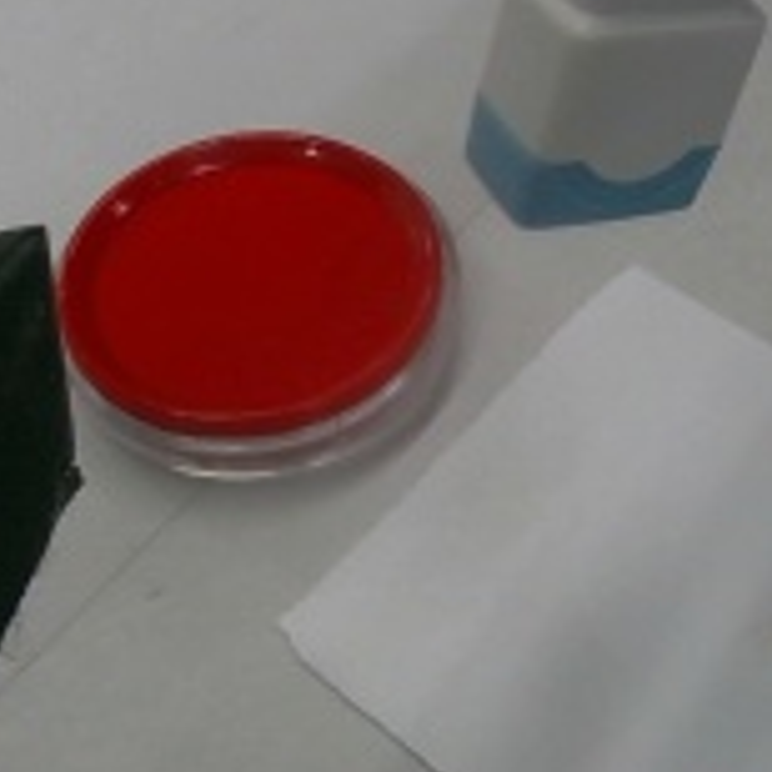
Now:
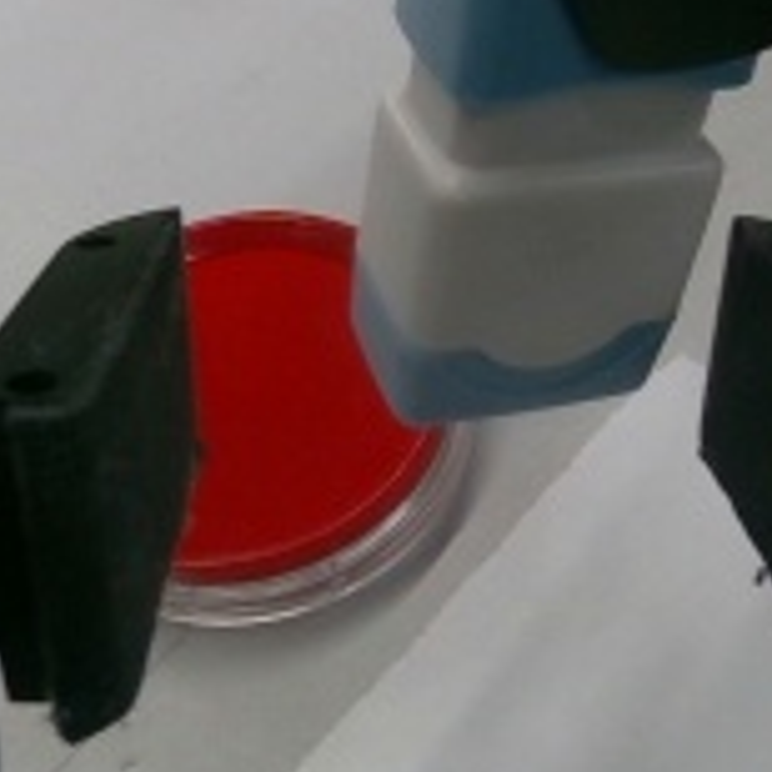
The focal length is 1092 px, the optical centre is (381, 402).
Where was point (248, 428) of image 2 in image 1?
[259, 312]
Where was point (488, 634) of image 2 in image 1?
[469, 488]
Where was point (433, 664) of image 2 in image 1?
[422, 512]
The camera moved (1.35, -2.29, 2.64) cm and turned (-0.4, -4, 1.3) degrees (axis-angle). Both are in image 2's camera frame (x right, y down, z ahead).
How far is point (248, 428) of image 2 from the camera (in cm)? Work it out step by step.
Same point in image 1: (259, 312)
Lens distortion: small
Corrected for the turn = (259, 312) rotated by (0.4, 4, -1.3) degrees = (334, 307)
Parallax in y = 307 - 428 = -121 px
Pixels from centre = 307 - 402 = -95 px
Depth = (focal length * move down - pixels from centre * move ahead) / parallax = (1092 * (-2.29) - (-95) * 2.64) / (-121) = (-2500.68 - (-250.8)) / (-121) = -2249.88 / (-121) = 18.6 cm
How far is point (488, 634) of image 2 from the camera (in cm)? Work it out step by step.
Same point in image 1: (469, 488)
Lens distortion: small
Corrected for the turn = (469, 488) rotated by (0.4, 4, -1.3) degrees = (548, 478)
Parallax in y = 478 - 634 = -156 px
Pixels from centre = 478 - 402 = 76 px
Depth = (focal length * move down - pixels from centre * move ahead) / parallax = (1092 * (-2.29) - 76 * 2.64) / (-156) = (-2500.68 - 200.64) / (-156) = -2701.32 / (-156) = 17.3 cm
